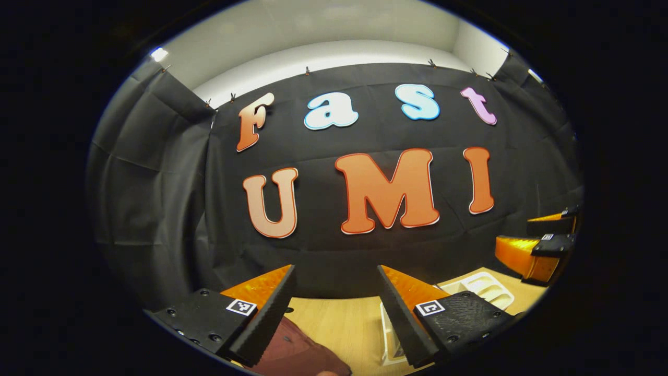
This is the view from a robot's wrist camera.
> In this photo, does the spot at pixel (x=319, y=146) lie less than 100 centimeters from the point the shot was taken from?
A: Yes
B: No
A
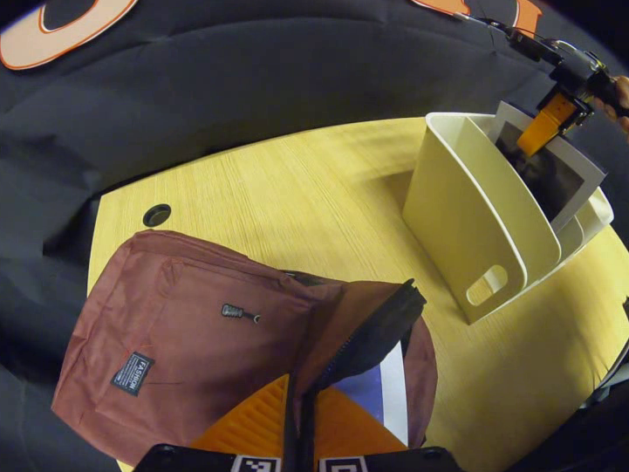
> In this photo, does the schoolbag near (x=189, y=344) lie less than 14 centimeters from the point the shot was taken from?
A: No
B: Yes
A
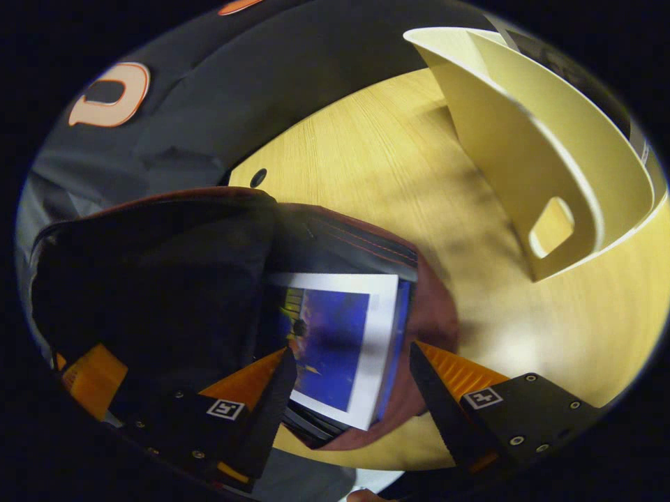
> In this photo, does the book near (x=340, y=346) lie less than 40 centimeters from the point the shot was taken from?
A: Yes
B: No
A
